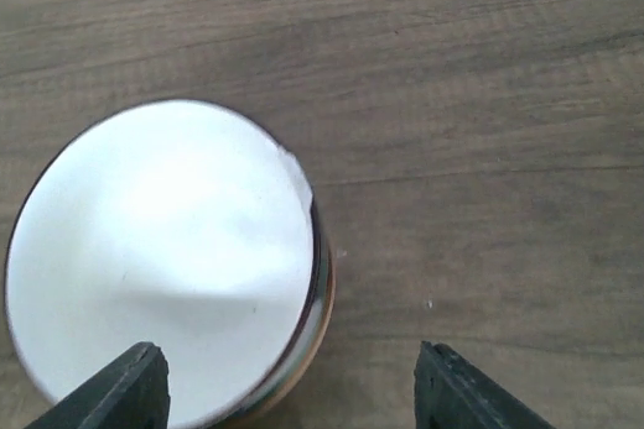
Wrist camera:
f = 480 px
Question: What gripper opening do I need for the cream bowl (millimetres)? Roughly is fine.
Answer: About 113 mm.

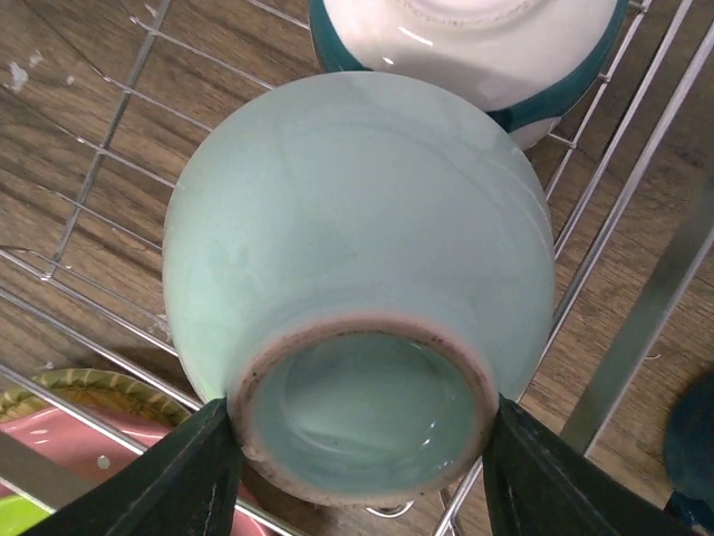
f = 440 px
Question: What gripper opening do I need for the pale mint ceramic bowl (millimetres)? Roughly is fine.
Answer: About 92 mm.

